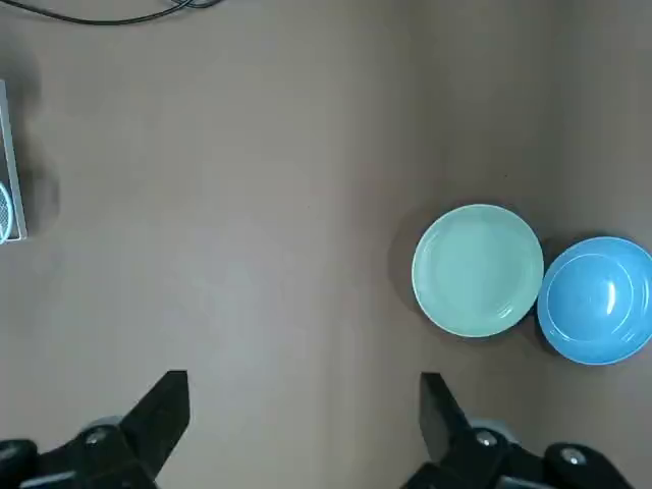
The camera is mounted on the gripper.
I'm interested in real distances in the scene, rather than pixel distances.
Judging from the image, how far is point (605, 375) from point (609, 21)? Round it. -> 53 centimeters.
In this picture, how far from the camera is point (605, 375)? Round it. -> 62 centimeters.
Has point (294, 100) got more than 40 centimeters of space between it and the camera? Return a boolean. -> True
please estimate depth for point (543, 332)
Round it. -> 60 centimeters.
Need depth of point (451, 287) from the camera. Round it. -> 60 centimeters.
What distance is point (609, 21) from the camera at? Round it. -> 57 centimeters.
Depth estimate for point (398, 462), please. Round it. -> 63 centimeters.
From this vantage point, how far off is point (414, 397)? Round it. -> 62 centimeters.
